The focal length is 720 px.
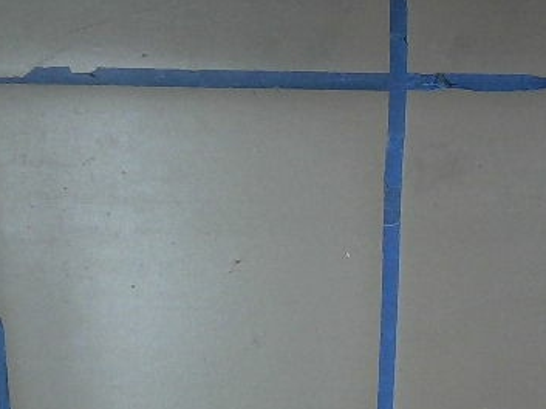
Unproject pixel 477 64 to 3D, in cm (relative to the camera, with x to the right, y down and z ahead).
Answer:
(11.7, -8.1, 40.7)

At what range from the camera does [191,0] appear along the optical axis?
0.420 m

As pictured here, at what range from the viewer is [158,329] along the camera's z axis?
0.460 m

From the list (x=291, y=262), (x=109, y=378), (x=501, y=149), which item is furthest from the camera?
(x=109, y=378)

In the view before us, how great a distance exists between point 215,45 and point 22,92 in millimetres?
118

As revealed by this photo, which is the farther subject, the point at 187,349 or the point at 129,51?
the point at 187,349

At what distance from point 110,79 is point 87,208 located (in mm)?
79

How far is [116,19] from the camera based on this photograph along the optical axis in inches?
16.82

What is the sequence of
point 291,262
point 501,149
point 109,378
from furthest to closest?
point 109,378 → point 291,262 → point 501,149

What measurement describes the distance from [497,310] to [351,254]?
0.096 m

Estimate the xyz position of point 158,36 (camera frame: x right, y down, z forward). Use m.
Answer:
(-0.065, -0.097, 0.426)

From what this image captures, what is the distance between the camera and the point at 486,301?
1.415 ft

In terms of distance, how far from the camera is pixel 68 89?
1.438 feet

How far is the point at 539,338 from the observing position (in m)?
0.431

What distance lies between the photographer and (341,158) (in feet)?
1.398

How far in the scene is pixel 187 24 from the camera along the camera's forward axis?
0.423m

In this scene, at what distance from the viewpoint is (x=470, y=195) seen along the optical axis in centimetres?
42.1

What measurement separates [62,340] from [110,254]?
6.6 cm

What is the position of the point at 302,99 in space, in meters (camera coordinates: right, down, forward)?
(0.017, -0.061, 0.423)

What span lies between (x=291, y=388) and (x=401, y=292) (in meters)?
0.094

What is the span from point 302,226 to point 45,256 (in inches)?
6.31

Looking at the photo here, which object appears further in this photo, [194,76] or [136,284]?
[136,284]

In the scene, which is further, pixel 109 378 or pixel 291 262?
pixel 109 378
